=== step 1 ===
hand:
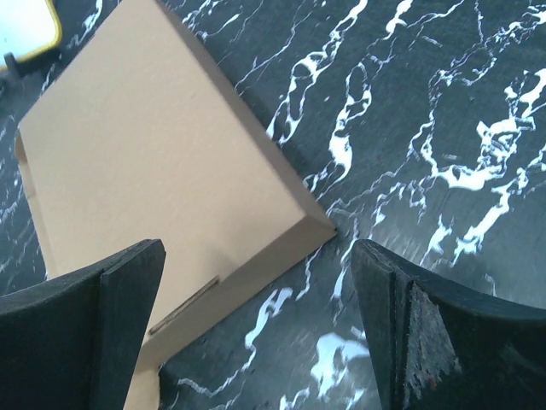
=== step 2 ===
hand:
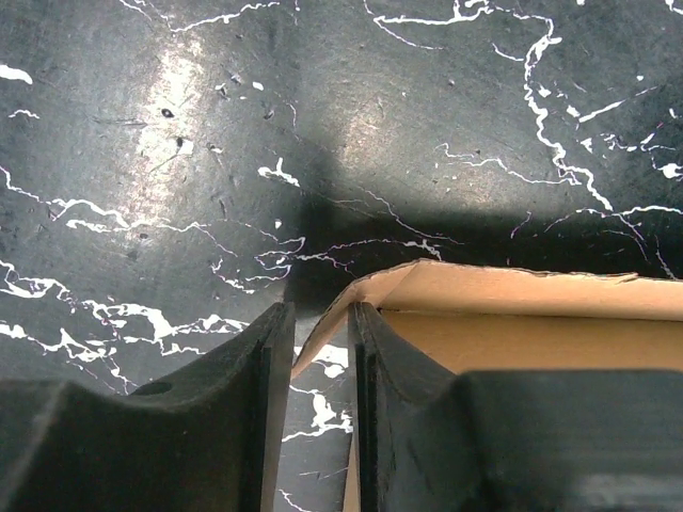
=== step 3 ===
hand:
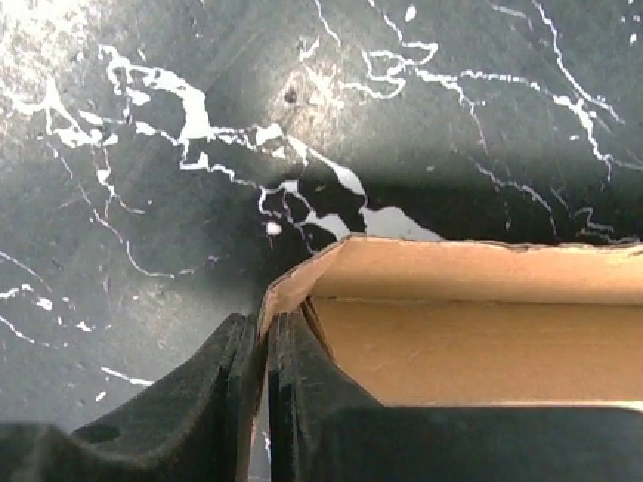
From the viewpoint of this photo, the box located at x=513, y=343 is 15.2 cm away.
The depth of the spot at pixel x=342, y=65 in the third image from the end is 25.2 cm.
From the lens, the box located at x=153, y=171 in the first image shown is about 22.8 cm away.
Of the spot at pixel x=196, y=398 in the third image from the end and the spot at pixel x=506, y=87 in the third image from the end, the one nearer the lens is the spot at pixel x=506, y=87 in the third image from the end.
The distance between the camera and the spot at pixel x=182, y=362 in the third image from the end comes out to 26.1 cm.
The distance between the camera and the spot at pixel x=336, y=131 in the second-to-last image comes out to 15.5 cm.
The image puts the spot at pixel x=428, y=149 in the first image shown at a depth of 21.3 cm.
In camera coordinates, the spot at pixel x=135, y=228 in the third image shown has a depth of 17.0 cm.
